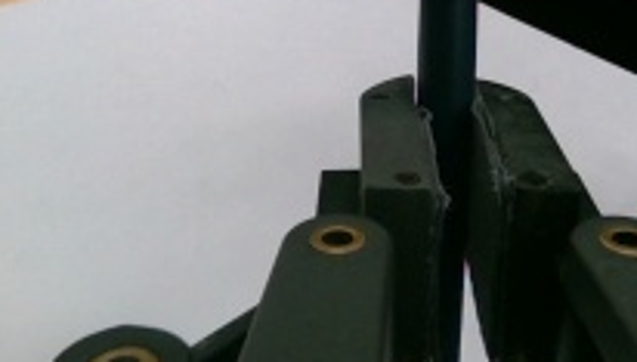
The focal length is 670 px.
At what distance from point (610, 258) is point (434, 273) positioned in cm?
2.0

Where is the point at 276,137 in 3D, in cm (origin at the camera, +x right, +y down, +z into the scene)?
(-2.0, -2.2, 33.7)

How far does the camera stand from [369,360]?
5.7 cm

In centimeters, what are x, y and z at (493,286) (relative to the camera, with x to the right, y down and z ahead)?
(2.2, 1.3, 8.2)

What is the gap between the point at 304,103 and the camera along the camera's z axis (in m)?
0.364

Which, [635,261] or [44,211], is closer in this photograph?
[635,261]

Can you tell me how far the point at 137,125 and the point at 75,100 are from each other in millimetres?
34

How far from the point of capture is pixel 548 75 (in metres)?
0.446

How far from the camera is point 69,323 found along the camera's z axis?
0.235m

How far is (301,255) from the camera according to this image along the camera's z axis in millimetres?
71

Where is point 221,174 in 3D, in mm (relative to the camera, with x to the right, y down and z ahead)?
(-43, -3, 307)

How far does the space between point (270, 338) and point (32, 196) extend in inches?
9.55

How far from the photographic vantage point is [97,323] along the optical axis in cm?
23.7

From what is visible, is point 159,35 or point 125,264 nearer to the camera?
point 125,264

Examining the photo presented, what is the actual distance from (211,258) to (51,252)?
5.8cm

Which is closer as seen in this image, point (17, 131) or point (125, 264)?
point (125, 264)

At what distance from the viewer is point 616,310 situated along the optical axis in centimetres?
6.1

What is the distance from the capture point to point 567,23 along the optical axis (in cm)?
111.8

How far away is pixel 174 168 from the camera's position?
12.01 inches

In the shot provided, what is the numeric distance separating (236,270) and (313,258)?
20.1cm

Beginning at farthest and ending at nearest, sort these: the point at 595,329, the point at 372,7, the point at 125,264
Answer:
the point at 372,7 > the point at 125,264 > the point at 595,329

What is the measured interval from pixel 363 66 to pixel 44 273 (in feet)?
0.742

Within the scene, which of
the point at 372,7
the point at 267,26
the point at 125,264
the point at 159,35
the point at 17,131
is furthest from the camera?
the point at 372,7
